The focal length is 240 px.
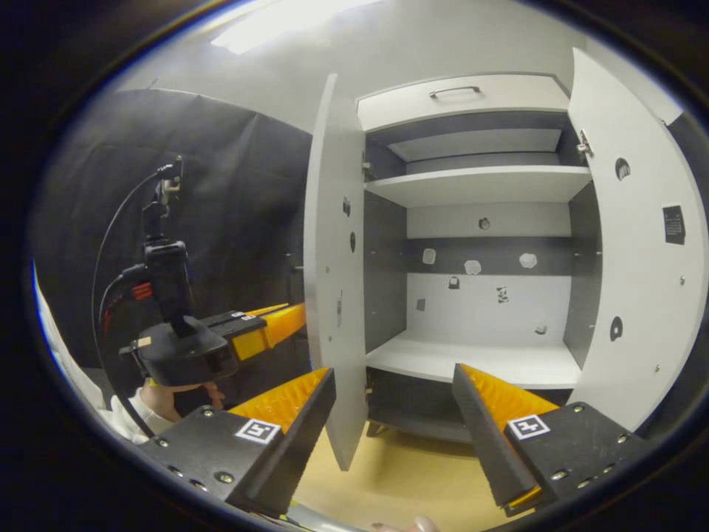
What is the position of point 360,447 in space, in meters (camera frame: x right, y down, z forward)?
(-0.011, 0.562, 0.468)

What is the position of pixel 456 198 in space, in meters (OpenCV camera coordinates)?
(0.263, -0.207, 0.561)

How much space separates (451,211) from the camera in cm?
65.8

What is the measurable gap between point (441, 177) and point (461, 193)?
0.13 meters

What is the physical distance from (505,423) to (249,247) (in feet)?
3.00

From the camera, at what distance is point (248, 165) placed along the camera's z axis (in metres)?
0.79

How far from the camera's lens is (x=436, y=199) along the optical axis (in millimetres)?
597

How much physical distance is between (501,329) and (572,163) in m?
0.55

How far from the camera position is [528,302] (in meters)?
0.51

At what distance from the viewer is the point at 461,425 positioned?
40.6 centimetres

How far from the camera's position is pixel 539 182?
0.33 metres

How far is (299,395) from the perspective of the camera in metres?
0.11

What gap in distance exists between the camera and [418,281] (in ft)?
2.42

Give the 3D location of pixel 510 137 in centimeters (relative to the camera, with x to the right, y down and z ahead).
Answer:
(36.1, -36.7, 40.0)

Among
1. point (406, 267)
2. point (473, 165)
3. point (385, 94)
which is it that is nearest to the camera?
point (385, 94)

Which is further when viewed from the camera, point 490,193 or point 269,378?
point 269,378

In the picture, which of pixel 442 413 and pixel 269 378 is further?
pixel 269 378

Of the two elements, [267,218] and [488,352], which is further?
[267,218]

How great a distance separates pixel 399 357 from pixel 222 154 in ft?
3.19

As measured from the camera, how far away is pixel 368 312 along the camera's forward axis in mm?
562

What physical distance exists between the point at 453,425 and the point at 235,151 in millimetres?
1223

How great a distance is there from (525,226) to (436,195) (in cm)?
27.1

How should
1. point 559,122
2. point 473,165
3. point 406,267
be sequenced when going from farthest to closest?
point 406,267 > point 473,165 > point 559,122
